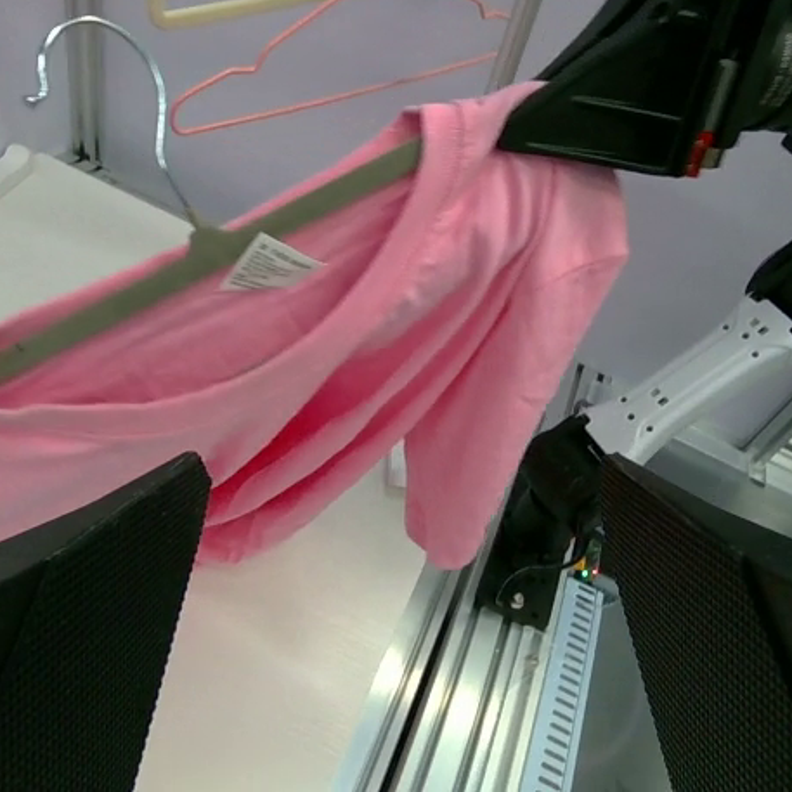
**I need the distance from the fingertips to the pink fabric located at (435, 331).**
17.4cm.

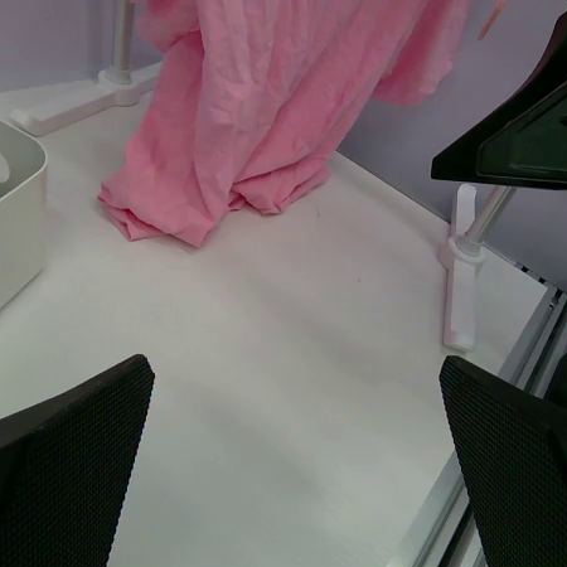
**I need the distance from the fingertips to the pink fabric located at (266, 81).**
42.7cm.

